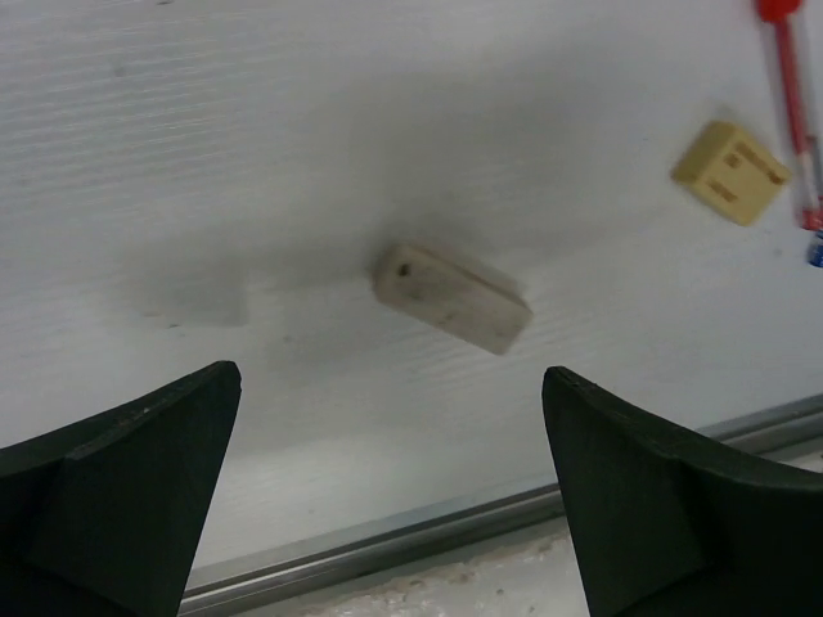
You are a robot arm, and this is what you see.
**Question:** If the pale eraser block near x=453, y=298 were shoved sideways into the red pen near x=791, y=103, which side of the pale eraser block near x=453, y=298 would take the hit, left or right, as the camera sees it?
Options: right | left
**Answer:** right

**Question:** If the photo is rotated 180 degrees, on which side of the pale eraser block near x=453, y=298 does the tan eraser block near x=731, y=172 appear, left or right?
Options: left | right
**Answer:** left

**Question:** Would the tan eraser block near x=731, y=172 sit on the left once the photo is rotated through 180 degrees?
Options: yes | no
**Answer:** yes

